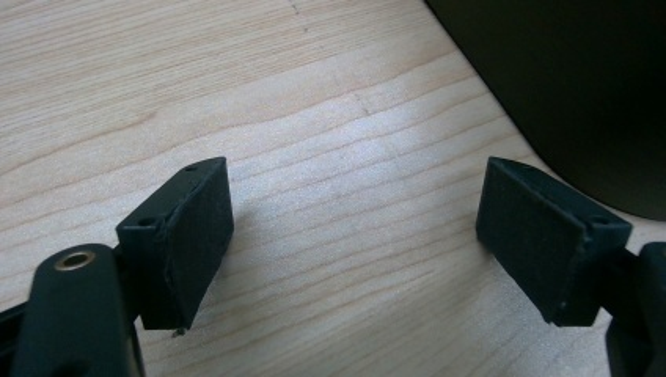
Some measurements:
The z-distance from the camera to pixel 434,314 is 0.093 meters.
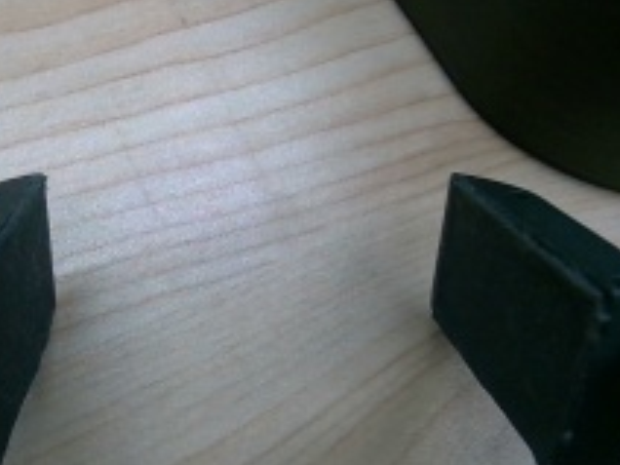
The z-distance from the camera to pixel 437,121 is 0.132 meters.
